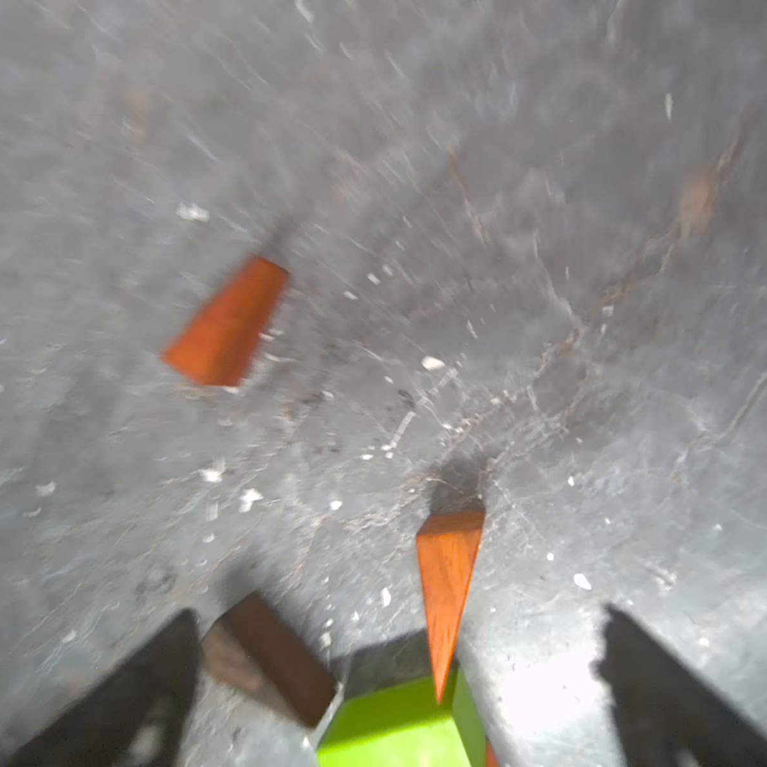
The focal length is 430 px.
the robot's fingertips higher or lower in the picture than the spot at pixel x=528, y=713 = higher
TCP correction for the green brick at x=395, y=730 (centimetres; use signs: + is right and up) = (-0.6, -9.8)
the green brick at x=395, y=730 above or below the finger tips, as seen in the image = below
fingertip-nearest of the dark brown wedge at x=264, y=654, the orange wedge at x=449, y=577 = orange wedge
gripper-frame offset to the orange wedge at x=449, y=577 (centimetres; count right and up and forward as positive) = (1.4, -4.4, 5.1)
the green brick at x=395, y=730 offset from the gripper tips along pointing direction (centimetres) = 3.0
